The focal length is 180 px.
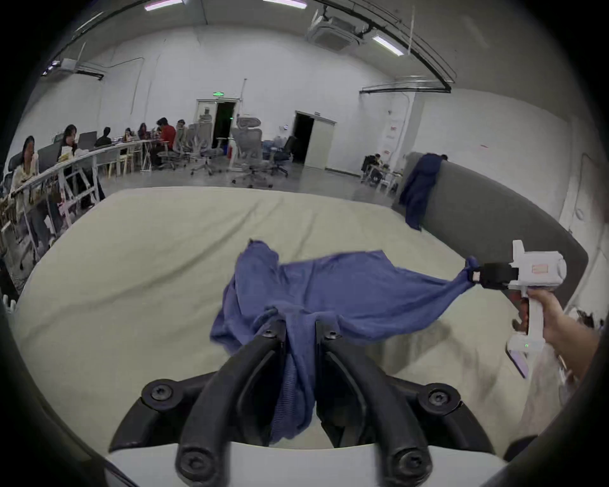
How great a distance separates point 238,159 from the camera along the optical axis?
2.47m

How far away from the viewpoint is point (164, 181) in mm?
2421

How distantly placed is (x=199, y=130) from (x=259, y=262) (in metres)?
3.65

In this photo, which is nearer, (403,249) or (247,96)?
(403,249)

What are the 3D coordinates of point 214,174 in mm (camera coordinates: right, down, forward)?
(-1826, -1422, 3187)

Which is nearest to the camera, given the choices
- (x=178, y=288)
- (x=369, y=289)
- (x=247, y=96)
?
(x=178, y=288)

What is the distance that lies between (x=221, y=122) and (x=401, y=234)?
22.139ft

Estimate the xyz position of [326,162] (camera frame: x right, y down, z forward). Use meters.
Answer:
(0.931, -3.452, 7.038)

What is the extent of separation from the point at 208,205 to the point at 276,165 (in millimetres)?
3788

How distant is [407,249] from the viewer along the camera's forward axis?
0.71m

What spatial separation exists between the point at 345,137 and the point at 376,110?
2.10 m

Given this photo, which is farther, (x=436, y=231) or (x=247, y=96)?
(x=247, y=96)

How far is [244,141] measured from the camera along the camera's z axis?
2219 mm

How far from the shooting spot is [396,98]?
572.1 centimetres

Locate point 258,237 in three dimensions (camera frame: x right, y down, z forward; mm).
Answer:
(-142, -23, 538)

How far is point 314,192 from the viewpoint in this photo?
332.7 centimetres

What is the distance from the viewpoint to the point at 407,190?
1126 mm

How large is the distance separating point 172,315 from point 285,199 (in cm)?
77.0

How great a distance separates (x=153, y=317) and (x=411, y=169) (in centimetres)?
154.7

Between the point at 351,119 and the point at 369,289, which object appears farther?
the point at 351,119

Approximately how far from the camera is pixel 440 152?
5142 millimetres

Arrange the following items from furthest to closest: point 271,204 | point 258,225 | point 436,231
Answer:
point 436,231, point 271,204, point 258,225

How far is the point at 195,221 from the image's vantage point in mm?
540
